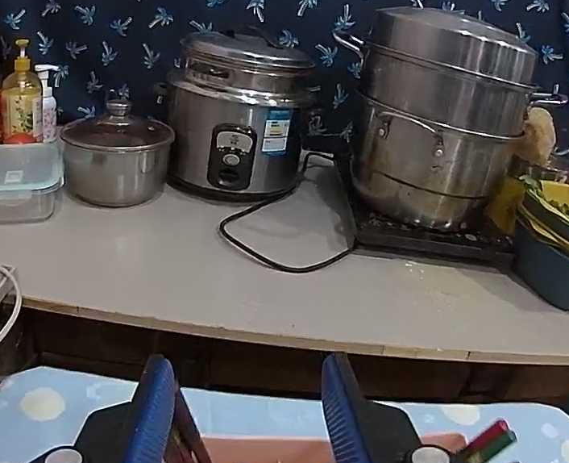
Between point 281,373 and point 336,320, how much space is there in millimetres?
111

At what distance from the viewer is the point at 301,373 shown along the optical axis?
2.073 ft

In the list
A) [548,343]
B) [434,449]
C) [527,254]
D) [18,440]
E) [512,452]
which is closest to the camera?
[434,449]

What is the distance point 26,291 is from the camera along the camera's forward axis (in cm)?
53.1

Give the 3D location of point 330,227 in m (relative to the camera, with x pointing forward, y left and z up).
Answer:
(0.809, -0.075, 0.006)

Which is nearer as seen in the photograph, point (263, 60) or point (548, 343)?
point (548, 343)

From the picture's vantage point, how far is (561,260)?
0.665 m

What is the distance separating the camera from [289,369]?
63.0 cm

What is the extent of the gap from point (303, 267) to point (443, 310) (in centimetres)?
20.5

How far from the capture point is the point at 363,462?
0.081 meters

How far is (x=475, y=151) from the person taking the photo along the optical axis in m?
0.684

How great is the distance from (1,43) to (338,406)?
1.153 meters

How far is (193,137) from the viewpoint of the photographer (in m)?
0.780

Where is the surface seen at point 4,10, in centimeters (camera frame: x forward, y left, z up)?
(90.7, 62.1, 50.3)

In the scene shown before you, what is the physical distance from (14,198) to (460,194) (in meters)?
0.658

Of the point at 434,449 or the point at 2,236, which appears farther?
the point at 2,236

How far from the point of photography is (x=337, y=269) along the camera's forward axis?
70.1 centimetres

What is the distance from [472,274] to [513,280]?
0.261ft

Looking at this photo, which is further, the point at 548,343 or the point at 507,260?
the point at 507,260

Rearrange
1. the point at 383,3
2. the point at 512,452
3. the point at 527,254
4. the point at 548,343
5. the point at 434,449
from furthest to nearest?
the point at 383,3 → the point at 527,254 → the point at 548,343 → the point at 512,452 → the point at 434,449

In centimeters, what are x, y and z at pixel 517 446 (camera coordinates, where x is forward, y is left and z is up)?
(47.3, -26.4, -23.7)

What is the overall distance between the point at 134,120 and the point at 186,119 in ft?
0.276

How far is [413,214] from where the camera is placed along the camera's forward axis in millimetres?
752
